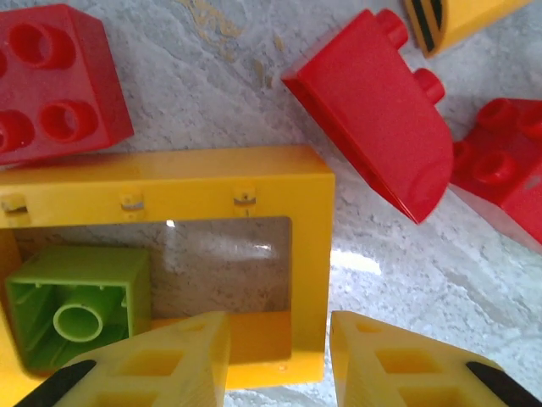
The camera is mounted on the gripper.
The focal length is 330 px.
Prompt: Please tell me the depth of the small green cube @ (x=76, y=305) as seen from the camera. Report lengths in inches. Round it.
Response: Estimated at 4 inches.

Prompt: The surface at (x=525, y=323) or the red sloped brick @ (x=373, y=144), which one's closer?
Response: Pretty sure it's the red sloped brick @ (x=373, y=144).

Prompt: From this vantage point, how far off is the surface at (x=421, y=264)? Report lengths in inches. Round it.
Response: The depth is 5 inches.

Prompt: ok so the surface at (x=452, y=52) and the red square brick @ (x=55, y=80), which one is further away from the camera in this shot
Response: The farther one is the surface at (x=452, y=52).

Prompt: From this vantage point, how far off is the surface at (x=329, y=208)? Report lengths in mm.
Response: Roughly 78 millimeters from the viewpoint.

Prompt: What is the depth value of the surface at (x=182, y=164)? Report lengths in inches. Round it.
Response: 3 inches.

